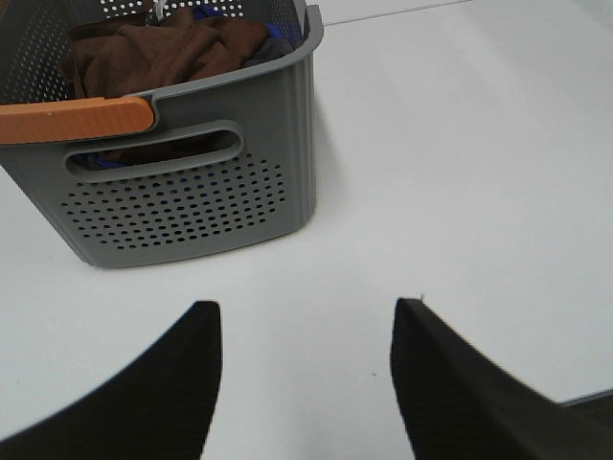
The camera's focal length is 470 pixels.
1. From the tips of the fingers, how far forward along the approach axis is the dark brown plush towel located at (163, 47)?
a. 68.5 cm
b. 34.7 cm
b.
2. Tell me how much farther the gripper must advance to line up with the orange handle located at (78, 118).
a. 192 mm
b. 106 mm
a.
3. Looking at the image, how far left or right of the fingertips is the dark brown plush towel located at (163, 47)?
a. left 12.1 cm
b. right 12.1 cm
a.
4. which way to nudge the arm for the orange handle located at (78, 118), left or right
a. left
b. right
a.
